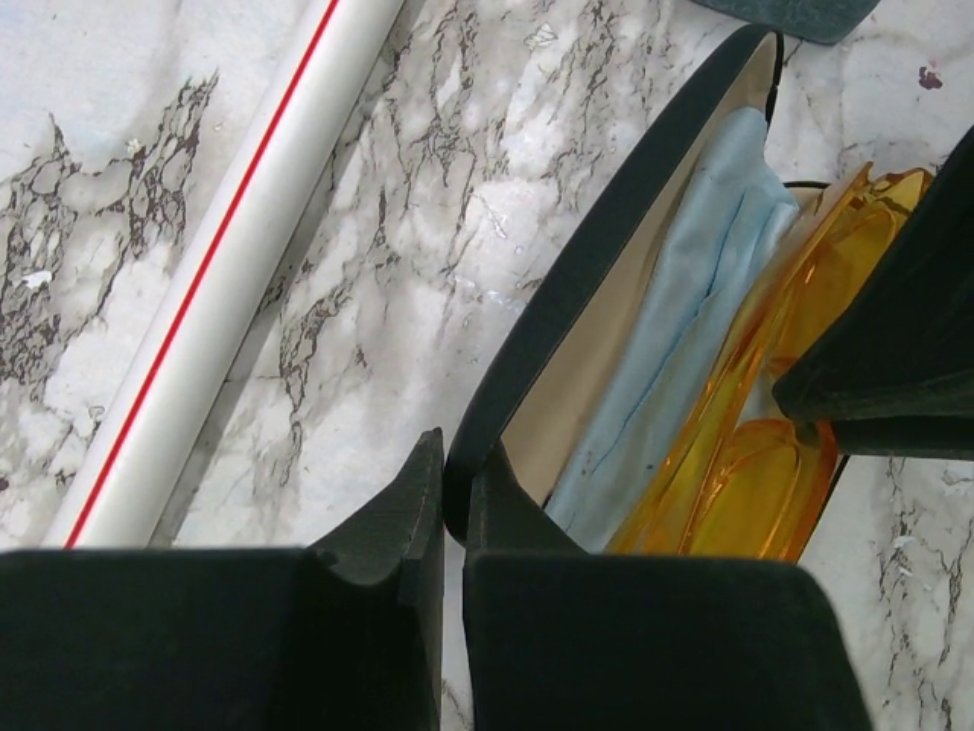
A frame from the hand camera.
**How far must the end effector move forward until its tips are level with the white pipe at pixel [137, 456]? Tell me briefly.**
0.3 in or so.

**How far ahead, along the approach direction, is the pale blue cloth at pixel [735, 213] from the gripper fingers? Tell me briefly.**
2.8 in in the pointing direction.

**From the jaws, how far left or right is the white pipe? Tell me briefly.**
From here, 3.7 in to the left.

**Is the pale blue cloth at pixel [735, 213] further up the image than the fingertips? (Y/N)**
Y.

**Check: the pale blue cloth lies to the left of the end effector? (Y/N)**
N

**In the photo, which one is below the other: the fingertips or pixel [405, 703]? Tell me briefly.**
Pixel [405, 703] appears below the fingertips in the photo.

